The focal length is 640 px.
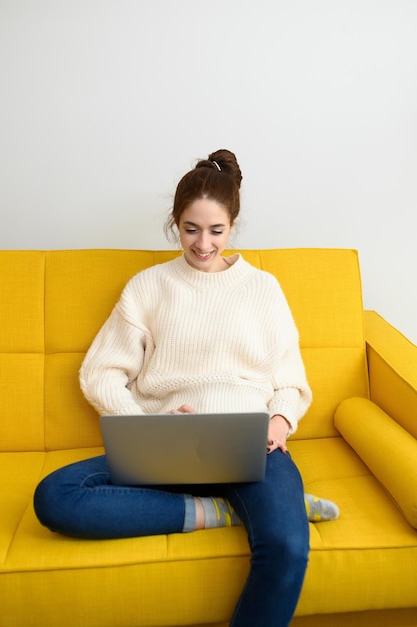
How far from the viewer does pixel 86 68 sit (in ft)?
6.98

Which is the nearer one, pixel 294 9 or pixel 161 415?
pixel 161 415

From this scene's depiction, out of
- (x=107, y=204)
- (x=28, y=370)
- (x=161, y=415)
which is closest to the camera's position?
(x=161, y=415)

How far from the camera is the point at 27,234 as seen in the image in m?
2.23

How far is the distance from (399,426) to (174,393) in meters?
0.61

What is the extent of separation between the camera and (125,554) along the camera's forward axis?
1364 millimetres

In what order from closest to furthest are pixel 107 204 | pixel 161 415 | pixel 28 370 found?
pixel 161 415 < pixel 28 370 < pixel 107 204

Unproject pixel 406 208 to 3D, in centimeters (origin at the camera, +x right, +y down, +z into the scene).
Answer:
(72, -38, 235)

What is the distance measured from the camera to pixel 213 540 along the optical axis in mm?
1404

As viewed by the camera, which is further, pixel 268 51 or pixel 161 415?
pixel 268 51

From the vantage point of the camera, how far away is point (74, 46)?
2113mm

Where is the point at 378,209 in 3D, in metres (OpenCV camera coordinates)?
(0.62, -0.38, 2.35)

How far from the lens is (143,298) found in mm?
1812

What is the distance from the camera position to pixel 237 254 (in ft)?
6.09

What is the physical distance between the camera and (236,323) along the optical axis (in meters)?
1.75

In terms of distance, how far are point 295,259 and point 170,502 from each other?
89 centimetres

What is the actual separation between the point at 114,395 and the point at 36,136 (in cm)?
99

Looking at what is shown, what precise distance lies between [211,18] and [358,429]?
55.7 inches

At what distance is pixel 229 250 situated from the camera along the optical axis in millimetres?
2002

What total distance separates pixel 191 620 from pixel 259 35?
5.89 feet

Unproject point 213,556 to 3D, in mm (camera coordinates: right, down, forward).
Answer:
(11, 515, 1366)

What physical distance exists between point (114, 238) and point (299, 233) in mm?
664

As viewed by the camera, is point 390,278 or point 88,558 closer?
point 88,558
